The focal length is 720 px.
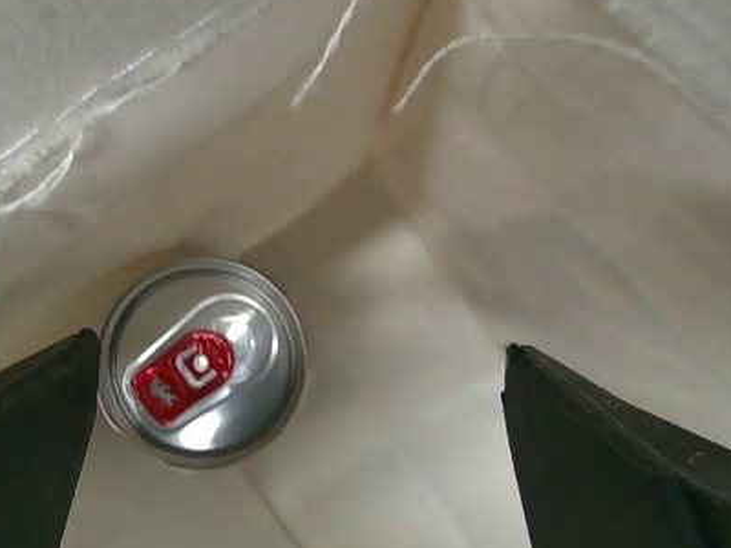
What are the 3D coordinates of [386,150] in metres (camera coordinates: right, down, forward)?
(0.008, -0.047, 0.275)

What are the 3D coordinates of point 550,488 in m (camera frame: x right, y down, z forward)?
(0.030, 0.035, 0.118)

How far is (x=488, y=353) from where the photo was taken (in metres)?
0.309

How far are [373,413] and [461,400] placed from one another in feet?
0.124

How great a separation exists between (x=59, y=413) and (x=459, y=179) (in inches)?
5.84

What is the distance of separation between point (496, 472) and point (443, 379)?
4.5 cm

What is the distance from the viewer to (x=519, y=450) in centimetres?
13.7

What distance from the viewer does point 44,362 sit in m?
0.121

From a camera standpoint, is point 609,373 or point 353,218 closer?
point 609,373

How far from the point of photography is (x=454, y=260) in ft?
0.959

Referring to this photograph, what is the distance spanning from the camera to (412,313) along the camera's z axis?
1.006 ft

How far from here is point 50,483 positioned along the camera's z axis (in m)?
0.122

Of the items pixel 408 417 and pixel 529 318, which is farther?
pixel 408 417

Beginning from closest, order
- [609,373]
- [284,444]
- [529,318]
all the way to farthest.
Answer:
[609,373]
[529,318]
[284,444]

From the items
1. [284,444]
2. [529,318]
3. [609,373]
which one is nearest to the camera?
[609,373]

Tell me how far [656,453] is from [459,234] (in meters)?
0.184

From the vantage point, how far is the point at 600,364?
0.241 metres

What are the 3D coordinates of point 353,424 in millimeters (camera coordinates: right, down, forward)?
(-5, 63, 301)

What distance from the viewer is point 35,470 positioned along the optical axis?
11.6 cm

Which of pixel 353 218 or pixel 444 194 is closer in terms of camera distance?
pixel 444 194

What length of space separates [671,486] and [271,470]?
0.236 m

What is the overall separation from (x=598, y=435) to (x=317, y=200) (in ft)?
0.695

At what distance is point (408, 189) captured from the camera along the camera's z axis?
0.285 meters
